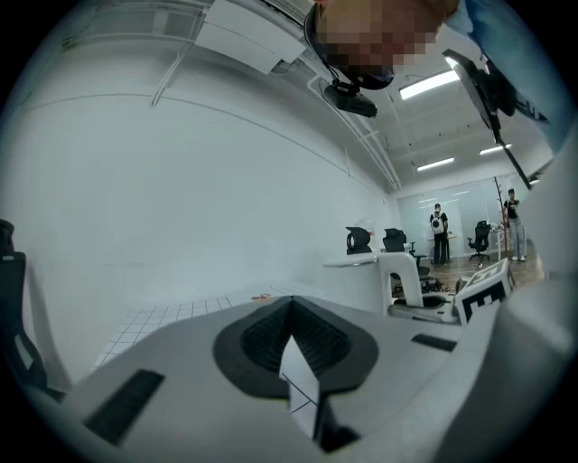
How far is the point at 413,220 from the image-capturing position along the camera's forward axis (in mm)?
3900

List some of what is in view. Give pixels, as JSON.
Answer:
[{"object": "kettle", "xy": [397, 276]}]

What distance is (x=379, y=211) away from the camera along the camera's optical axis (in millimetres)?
3126

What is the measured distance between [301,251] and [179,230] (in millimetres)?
902

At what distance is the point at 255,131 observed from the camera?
0.995 metres

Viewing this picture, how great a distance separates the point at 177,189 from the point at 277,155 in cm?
84.5

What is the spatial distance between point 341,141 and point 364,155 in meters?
1.299

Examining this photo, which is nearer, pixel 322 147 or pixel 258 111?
pixel 258 111

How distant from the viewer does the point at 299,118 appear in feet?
4.709

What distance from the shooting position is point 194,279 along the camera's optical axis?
0.629 meters

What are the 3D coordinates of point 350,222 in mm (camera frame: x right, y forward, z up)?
(874, 1874, 109)

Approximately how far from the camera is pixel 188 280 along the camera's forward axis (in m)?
0.607

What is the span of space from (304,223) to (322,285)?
25.70 inches

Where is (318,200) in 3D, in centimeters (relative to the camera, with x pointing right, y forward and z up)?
(29.9, 142.2, 32.2)

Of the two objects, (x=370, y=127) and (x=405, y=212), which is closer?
(x=370, y=127)

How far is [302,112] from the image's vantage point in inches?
59.00

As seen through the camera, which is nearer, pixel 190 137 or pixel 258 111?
pixel 190 137

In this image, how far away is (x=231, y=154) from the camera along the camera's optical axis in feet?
2.786
